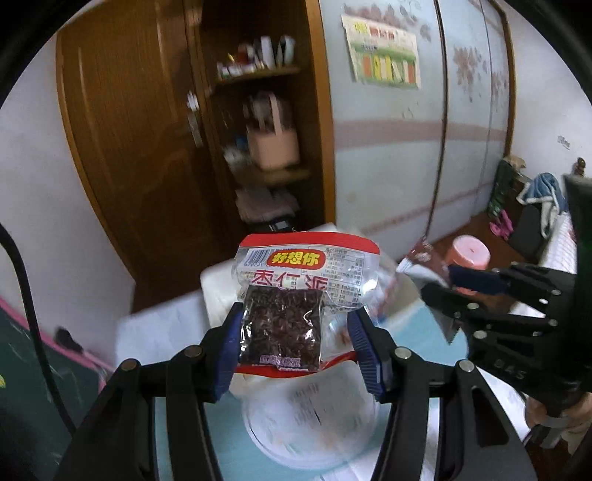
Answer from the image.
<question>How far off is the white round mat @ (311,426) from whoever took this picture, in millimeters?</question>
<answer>256</answer>
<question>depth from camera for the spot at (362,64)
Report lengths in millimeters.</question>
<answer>605</answer>
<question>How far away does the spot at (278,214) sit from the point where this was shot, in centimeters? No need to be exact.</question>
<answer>114</answer>
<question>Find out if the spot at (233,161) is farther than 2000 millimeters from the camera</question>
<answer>Nope</answer>
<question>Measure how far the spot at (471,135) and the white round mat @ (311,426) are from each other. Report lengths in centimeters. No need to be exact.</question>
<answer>173</answer>
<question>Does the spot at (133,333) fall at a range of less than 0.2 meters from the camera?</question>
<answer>Nope</answer>
